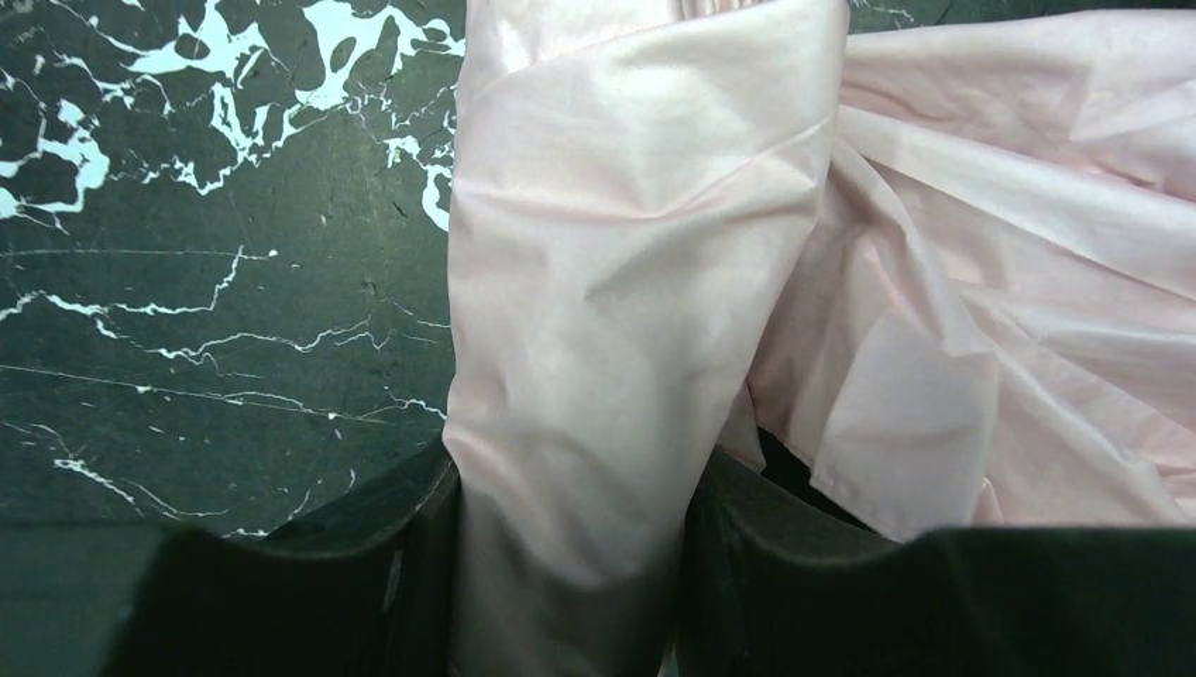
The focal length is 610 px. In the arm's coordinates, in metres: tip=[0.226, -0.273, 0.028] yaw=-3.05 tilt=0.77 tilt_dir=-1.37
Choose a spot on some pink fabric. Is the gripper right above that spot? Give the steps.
Pink fabric: pixel (766, 189)
Where the gripper would land: (577, 416)
Offset right in the image: about 0.034 m
Offset up in the image: about 0.047 m
Image right, in the arm's axes = (cos(yaw), sin(yaw)) = (cos(-3.05), sin(-3.05)) = (-0.996, -0.091)
Image up, in the arm's axes = (-sin(yaw), cos(yaw)) = (0.091, -0.996)
Move = offset right * image right + offset up * image up = 0.034 * (-0.996, -0.091) + 0.047 * (0.091, -0.996) = (-0.030, -0.050) m
New position = tip + move = (0.226, -0.273) + (-0.030, -0.050) = (0.196, -0.323) m
Length of the move = sqrt((-0.030)^2 + (-0.050)^2) = 0.058 m
Lined up (within 0.02 m)? 0.058 >= 0.02, so no
